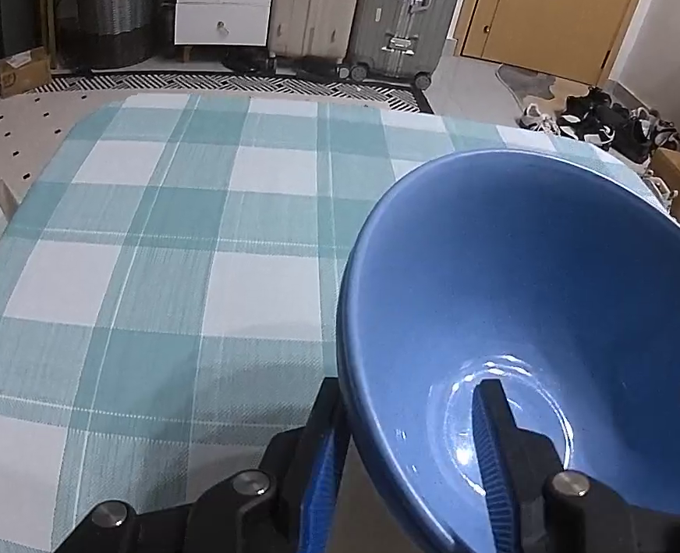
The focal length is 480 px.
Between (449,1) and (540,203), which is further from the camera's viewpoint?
(449,1)

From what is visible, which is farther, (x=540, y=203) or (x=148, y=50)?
(x=148, y=50)

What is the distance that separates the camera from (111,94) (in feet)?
5.725

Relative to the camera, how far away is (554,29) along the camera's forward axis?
2.466m

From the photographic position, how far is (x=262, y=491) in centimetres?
8.2

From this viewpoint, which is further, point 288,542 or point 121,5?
point 121,5

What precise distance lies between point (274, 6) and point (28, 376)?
1942 mm

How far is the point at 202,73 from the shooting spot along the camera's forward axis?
6.424 feet

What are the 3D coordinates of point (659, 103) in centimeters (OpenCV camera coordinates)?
(196.1, -109.0, 235.3)

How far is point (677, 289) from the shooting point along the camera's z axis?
19.1 centimetres

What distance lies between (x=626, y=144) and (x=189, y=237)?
7.262 ft

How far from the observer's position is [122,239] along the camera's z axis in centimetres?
41.7

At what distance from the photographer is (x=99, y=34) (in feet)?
5.844

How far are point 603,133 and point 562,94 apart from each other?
0.764m

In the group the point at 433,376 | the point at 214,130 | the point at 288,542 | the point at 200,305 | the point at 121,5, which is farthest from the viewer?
the point at 121,5

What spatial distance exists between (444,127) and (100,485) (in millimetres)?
605

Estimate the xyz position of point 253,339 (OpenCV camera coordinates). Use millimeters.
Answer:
(-67, 48, 362)

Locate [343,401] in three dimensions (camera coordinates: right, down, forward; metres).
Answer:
(0.000, 0.031, 0.117)

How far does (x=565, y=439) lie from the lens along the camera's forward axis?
0.618ft

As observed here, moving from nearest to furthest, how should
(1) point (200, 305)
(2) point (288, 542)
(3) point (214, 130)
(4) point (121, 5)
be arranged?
1. (2) point (288, 542)
2. (1) point (200, 305)
3. (3) point (214, 130)
4. (4) point (121, 5)

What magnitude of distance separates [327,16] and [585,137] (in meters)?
1.299

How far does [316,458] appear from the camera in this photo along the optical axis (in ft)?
0.311

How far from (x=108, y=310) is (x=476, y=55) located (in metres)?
2.831
